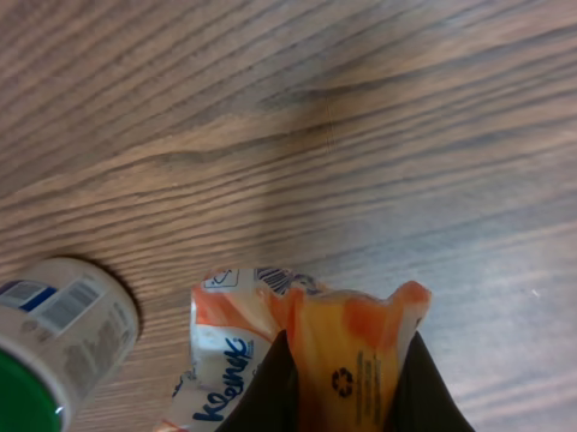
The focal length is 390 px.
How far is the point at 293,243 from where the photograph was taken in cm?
18.1

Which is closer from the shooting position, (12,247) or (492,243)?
(492,243)

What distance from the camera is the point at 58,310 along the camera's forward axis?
180mm

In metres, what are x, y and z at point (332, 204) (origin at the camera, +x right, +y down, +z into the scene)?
(0.019, -0.005, 0.169)

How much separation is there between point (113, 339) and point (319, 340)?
0.153m

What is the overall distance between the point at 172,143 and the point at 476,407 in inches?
7.94

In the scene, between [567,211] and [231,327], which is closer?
[231,327]

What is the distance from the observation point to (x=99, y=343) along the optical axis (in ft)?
0.609

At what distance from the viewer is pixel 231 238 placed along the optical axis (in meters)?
0.187

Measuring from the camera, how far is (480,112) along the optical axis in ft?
0.462

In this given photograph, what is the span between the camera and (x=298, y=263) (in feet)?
0.606

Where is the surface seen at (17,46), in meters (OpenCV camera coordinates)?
(-0.111, -0.070, 0.172)

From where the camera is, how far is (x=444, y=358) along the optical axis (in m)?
0.189

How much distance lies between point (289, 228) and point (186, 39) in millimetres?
87

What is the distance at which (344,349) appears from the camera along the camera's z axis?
0.235 feet

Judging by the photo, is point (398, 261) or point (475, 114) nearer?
point (475, 114)

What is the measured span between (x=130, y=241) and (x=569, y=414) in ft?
0.789

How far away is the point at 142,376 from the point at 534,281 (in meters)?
0.220

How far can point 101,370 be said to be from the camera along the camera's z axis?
0.185 meters

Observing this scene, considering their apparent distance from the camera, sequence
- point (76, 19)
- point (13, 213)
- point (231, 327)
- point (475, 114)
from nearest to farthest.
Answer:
point (231, 327) → point (475, 114) → point (76, 19) → point (13, 213)

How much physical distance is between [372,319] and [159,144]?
0.444 feet

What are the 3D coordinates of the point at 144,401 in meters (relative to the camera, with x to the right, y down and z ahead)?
(-0.088, 0.115, 0.249)

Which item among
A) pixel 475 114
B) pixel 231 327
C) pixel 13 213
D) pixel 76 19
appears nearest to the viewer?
pixel 231 327
